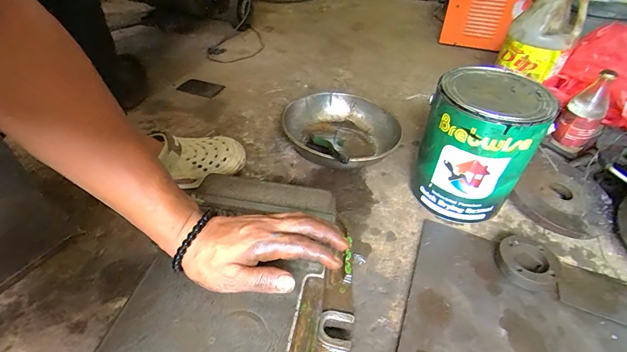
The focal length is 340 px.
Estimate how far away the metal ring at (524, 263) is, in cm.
48.6
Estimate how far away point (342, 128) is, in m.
0.666
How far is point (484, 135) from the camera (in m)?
0.472
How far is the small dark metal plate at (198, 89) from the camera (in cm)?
94.3
